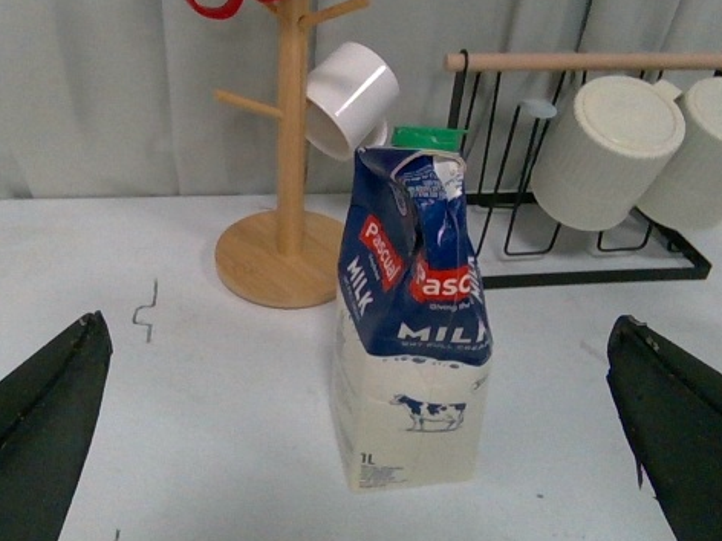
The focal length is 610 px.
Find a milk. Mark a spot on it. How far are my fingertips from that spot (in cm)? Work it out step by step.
Where the fingertips would meet: pixel (345, 320), depth: about 10.2 cm
Milk: pixel (413, 336), depth: about 28.8 cm
Forward = object depth - fingertip depth = 28.8 - 10.2 = 18.6 cm
Right of the fingertips: about 4.8 cm
Down from the fingertips: about 4.7 cm
Distance = sqrt(forward^2 + right^2 + down^2) = sqrt(18.6^2 + 4.8^2 + 4.7^2) = 19.8 cm
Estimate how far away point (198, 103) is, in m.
0.532
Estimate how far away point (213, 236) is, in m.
0.556
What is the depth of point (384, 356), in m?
0.295
